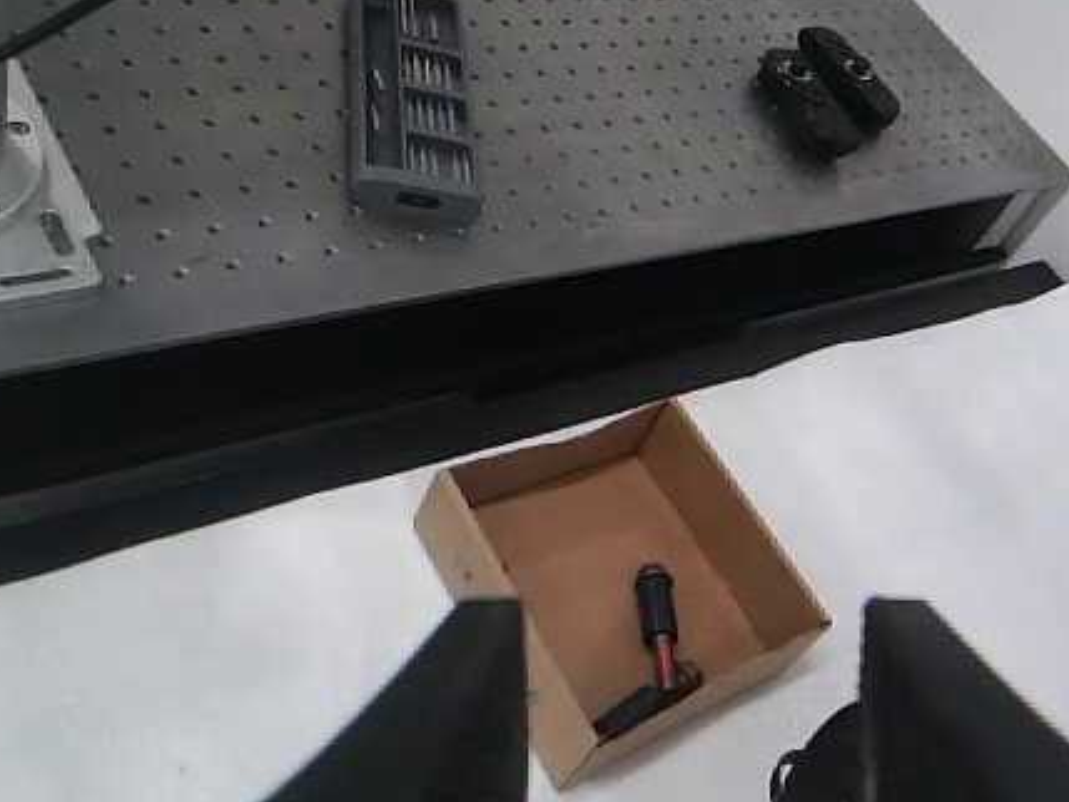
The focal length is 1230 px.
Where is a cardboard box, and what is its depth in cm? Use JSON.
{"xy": [554, 526], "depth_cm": 62.5}
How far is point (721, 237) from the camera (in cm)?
74.3
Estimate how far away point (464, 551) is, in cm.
55.4
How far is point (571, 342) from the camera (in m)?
0.72
